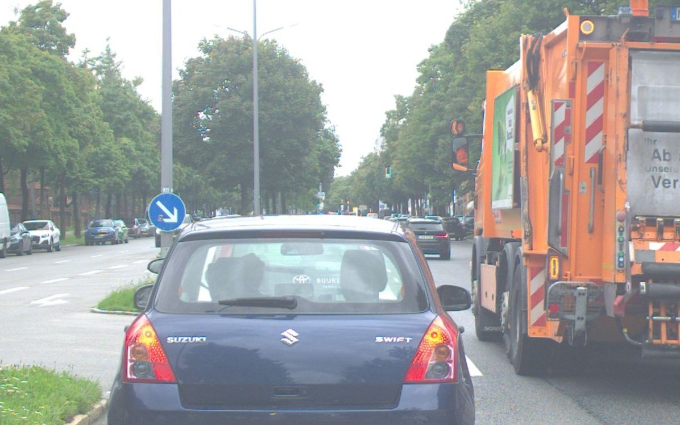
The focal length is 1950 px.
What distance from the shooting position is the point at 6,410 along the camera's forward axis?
11.5 m

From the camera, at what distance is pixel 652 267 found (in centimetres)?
1488

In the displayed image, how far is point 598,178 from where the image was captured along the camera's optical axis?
51.5 feet

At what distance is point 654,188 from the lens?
15.2 metres

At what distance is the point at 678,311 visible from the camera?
15043mm

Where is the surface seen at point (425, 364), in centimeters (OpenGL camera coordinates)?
(38, -67, -866)

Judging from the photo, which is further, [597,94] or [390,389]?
[597,94]

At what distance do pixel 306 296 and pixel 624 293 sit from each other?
7.04m

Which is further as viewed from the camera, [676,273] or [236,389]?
[676,273]

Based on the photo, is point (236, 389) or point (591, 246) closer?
point (236, 389)

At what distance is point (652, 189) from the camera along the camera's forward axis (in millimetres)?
14973

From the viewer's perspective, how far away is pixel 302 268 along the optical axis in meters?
8.61

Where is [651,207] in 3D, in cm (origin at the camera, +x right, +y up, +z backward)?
(241, 4, -1498)

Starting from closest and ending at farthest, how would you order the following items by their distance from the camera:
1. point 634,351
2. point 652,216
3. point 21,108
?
point 652,216 < point 634,351 < point 21,108

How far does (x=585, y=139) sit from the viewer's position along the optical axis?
51.4ft

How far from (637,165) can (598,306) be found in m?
1.16

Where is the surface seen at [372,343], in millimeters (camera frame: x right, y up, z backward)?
(146, -579, -8648)

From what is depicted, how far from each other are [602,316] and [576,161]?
1.28 m

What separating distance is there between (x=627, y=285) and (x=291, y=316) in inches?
293

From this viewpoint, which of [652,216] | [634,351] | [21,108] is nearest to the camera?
[652,216]

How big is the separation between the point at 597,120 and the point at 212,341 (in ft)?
24.9

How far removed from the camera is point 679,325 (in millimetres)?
14956

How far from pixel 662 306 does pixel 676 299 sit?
524 mm
